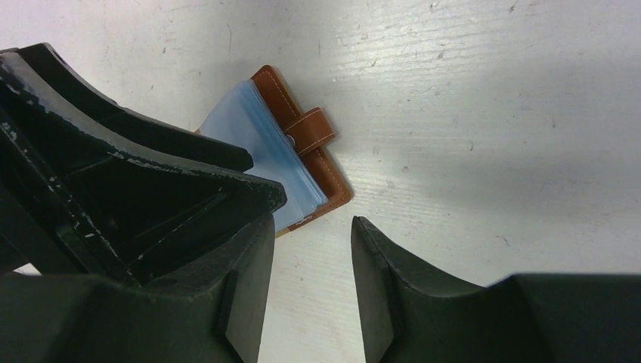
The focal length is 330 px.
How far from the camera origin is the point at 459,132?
0.592 feet

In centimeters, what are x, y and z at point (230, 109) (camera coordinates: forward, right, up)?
(22.0, -5.8, 4.8)

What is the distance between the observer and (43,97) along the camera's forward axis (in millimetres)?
95

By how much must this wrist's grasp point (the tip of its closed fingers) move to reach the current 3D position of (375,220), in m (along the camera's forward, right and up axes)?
(0.068, 0.041, -0.008)

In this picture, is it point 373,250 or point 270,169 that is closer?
point 373,250

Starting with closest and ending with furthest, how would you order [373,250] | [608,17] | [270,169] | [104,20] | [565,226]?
[373,250], [608,17], [565,226], [270,169], [104,20]

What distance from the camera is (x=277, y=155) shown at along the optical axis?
0.211 meters

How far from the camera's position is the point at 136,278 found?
13.1 cm

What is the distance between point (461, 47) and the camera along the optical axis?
168 mm

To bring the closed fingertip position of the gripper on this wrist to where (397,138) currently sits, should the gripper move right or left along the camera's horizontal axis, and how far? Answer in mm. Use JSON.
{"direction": "right", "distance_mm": 50}

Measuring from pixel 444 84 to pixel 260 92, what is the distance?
114 millimetres

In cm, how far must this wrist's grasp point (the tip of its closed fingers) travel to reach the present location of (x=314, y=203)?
6.2

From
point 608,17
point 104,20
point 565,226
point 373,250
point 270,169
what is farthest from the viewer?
point 104,20

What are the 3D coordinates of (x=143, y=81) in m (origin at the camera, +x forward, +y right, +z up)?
(0.272, -0.145, 0.083)

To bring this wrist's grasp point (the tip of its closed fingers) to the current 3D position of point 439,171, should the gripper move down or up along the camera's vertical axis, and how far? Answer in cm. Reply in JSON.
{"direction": "up", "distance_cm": 2.4}

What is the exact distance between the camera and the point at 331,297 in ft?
0.827

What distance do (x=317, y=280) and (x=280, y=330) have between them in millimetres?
72

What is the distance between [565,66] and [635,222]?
0.083m

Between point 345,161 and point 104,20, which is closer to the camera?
point 345,161

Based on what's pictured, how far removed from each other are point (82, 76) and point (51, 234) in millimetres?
257

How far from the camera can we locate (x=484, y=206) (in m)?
0.186

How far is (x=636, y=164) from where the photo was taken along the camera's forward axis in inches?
5.96

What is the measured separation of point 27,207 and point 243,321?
0.276ft

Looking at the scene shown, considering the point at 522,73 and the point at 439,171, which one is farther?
the point at 439,171

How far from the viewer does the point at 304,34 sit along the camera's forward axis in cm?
20.2

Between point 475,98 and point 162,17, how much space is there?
0.227 metres

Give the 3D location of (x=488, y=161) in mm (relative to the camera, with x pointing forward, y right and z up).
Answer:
(178, 93, 11)
